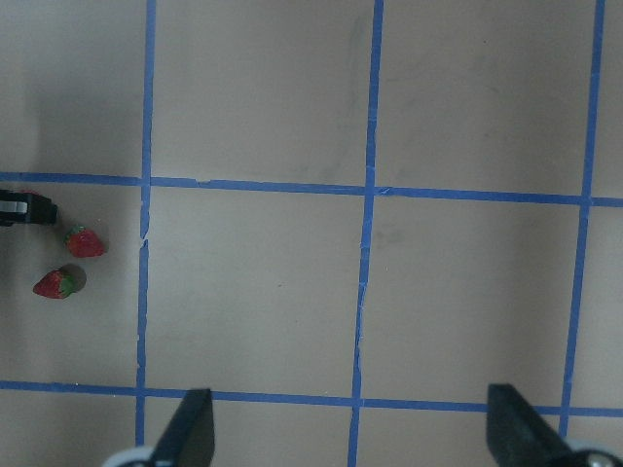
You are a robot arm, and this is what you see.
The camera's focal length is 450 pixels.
[request] The strawberry at (x=56, y=282) closer than 60 cm to the fingertips? Format: JSON
[reply] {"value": true}
